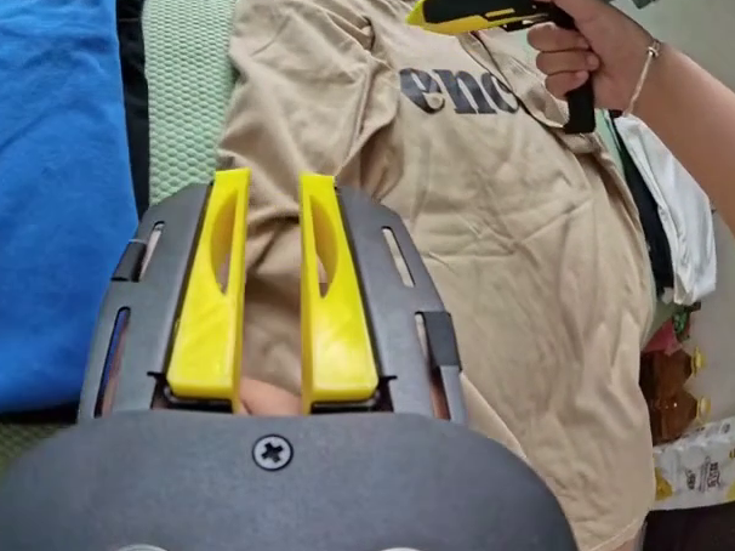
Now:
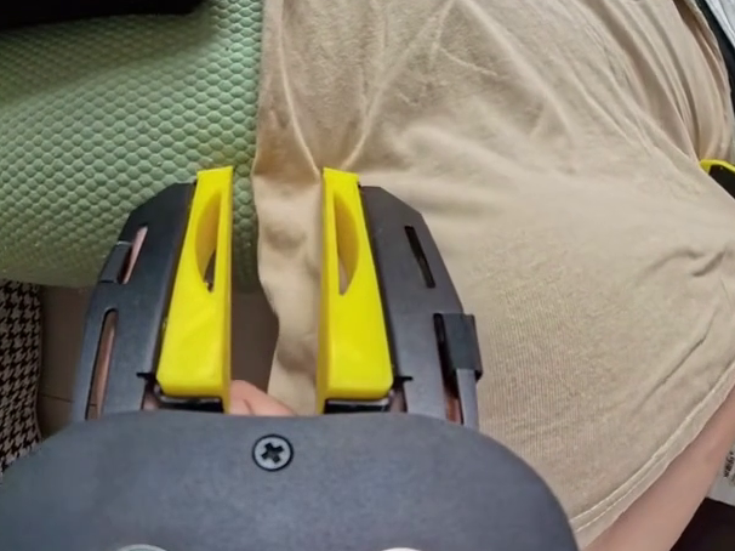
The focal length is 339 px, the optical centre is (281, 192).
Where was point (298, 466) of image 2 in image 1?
on the gripper
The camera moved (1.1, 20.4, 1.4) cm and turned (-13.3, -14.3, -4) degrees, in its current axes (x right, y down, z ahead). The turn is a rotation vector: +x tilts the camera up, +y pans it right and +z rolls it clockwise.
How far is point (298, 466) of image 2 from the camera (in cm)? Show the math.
Match in image 1: it moves with the camera, so can't triangulate
Depth ≈ 4.4 cm
